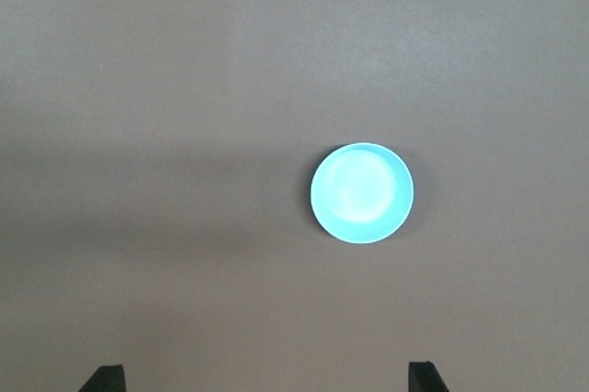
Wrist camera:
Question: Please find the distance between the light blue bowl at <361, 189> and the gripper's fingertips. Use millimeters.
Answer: 438

